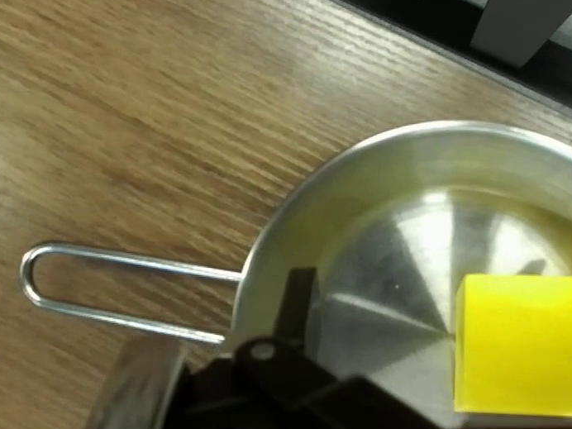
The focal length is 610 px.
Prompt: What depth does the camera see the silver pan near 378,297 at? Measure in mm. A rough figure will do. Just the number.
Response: 194

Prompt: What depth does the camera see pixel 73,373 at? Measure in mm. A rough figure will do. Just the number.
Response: 222

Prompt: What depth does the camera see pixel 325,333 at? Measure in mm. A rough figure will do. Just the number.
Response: 196

